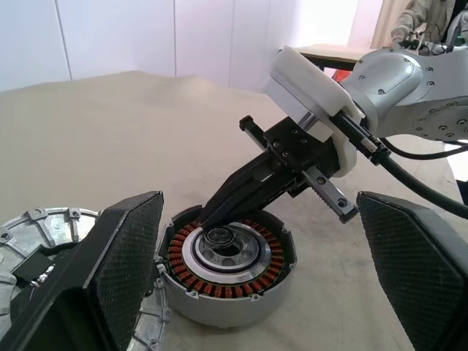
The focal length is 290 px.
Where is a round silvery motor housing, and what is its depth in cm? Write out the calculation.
Position in the image: (227, 277)
Edges: (221, 327), (229, 224)
Size in pixels = √((229 − 221)² + (327 − 224)²) = 103 px
Actual size ≈ 5.8 cm
Depth = focal length × actual size ÷ size in pixels = 290 × 5.8 ÷ 103 = 16.3 cm
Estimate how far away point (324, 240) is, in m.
0.20
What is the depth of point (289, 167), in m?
0.18
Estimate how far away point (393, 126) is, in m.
0.22
